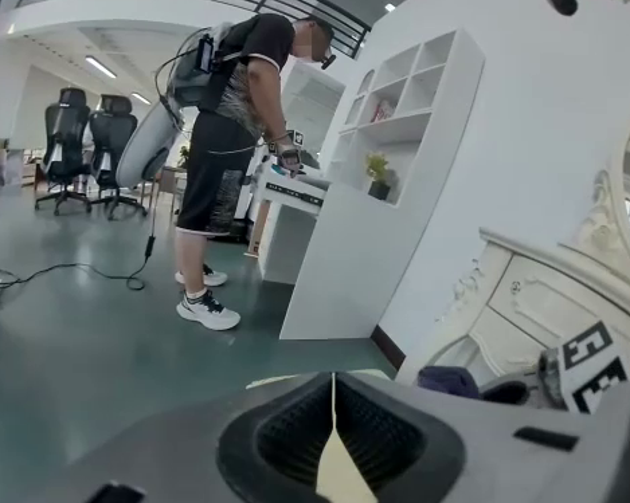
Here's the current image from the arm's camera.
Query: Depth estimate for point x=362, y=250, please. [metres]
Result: 0.905
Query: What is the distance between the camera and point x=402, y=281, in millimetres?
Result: 1067
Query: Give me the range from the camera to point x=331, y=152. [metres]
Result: 2.276
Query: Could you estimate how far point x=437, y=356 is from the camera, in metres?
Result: 0.395
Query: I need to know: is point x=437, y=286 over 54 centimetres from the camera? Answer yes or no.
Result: Yes
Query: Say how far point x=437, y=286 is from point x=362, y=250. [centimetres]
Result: 41.5
